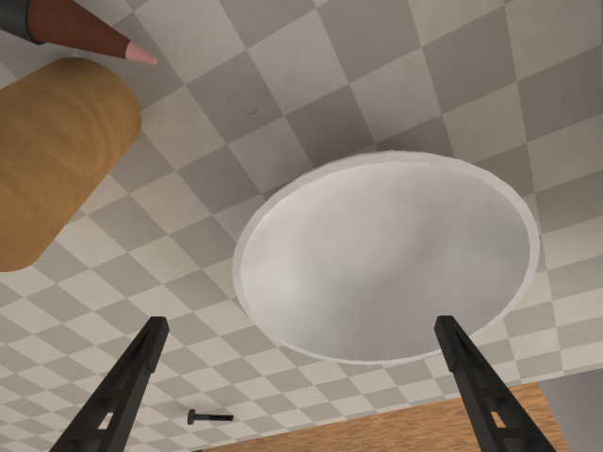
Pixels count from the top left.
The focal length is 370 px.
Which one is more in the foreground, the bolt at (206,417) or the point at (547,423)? The bolt at (206,417)
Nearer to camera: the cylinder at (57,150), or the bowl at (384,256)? The cylinder
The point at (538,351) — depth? 8.2 in
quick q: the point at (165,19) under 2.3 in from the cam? No
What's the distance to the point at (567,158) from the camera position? 5.2 in
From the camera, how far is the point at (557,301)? 7.1 in
